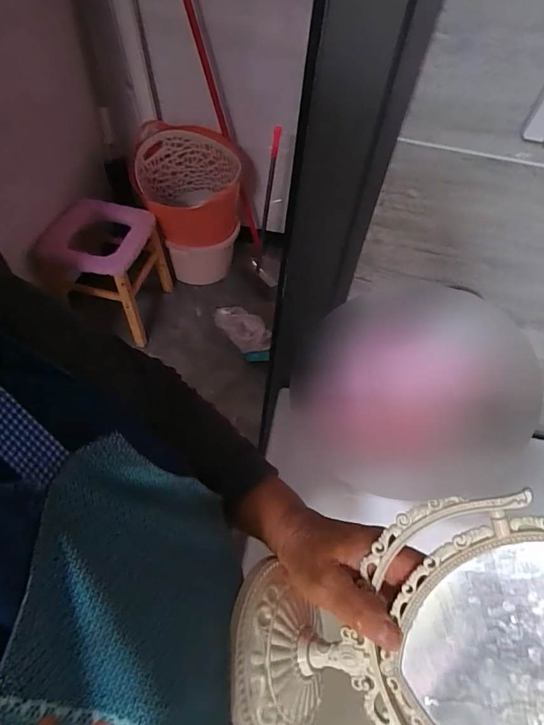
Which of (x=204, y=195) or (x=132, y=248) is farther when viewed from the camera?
(x=204, y=195)

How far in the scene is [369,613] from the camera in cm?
25.5

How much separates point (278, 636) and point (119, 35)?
5.732 ft

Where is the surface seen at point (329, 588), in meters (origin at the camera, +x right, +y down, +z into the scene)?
(0.037, 0.145, 0.268)

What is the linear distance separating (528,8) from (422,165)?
0.119 m

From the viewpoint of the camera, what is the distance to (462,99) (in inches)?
13.02

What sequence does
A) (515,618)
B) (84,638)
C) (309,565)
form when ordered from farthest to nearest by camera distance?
(309,565) > (515,618) > (84,638)

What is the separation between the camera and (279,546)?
0.323 meters

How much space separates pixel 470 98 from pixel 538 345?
12.41 inches

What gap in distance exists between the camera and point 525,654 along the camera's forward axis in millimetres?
227

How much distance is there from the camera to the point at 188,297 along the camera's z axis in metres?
2.153

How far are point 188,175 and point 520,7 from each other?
2152 mm

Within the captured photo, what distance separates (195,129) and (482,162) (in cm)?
198.6

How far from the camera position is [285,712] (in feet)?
0.898

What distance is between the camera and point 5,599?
15.4cm

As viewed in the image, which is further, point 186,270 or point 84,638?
point 186,270

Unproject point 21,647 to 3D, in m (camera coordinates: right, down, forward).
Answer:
(-0.095, 0.108, 0.157)

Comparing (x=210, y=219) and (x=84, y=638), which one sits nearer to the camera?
(x=84, y=638)

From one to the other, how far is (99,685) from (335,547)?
0.160 m

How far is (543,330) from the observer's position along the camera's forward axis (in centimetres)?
49.1

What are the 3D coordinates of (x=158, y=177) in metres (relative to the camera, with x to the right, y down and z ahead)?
(-0.618, -1.006, 2.234)

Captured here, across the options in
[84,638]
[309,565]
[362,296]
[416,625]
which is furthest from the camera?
[362,296]

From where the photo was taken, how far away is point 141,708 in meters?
0.186
